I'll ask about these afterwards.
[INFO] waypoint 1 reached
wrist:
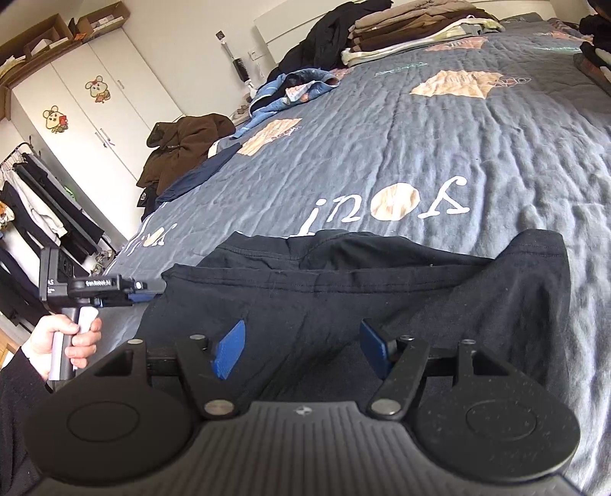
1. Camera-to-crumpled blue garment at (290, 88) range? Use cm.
Roughly 90.5 cm.
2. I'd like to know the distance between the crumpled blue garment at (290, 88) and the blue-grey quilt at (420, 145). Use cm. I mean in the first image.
They're about 74.1 cm apart.
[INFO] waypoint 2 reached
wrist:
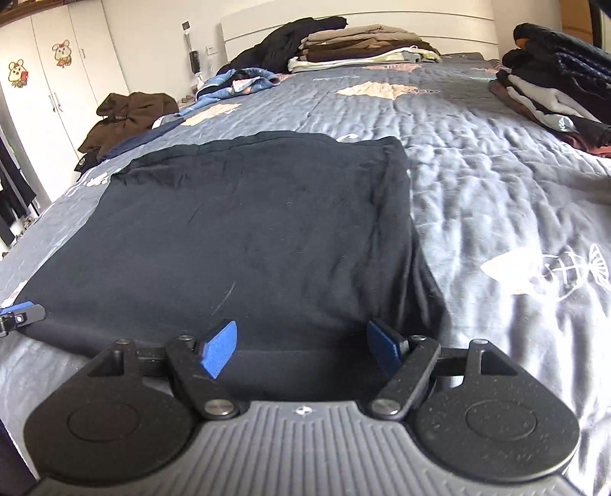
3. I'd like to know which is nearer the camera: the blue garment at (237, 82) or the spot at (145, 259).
The spot at (145, 259) is closer to the camera.
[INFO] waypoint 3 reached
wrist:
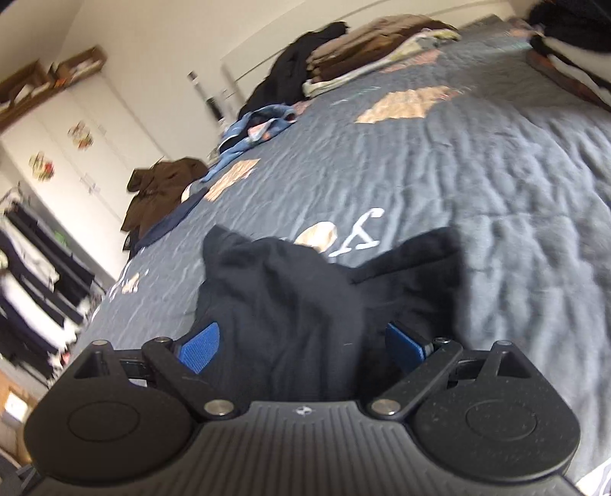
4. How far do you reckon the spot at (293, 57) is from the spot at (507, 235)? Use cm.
Somewhere around 127.0 cm.
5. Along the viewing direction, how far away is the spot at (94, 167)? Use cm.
I'd estimate 180.3 cm.
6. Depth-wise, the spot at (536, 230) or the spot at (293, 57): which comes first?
The spot at (536, 230), by the look of it.
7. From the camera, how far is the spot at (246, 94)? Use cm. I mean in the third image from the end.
Its depth is about 182.6 cm.
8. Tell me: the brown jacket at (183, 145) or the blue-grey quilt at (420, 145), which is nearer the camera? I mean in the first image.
The blue-grey quilt, it seems.
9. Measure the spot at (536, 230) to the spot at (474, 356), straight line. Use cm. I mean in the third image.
Somewhere around 16.9 cm.
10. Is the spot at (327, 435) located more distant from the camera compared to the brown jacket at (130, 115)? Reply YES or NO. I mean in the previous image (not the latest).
NO
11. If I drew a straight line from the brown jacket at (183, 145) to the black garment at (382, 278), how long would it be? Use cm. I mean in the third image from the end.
approx 116.3 cm
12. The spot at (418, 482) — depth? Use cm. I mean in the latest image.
It's about 3.7 cm away.
